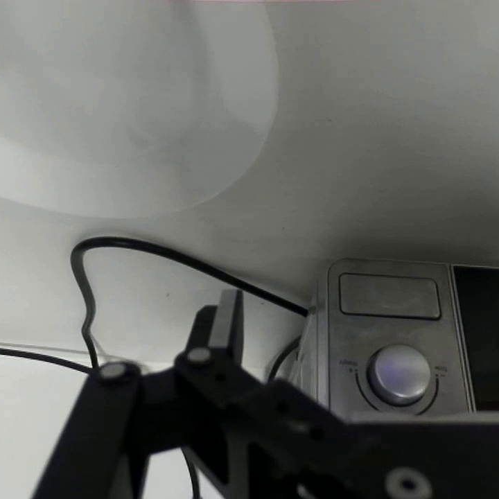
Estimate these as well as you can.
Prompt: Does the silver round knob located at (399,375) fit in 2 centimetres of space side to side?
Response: no

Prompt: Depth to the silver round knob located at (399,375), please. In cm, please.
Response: approximately 25 centimetres

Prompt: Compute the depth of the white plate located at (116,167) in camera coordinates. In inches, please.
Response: approximately 10 inches

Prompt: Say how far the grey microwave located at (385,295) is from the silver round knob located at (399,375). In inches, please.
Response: approximately 2 inches

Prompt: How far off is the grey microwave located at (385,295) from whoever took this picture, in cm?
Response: approximately 28 centimetres

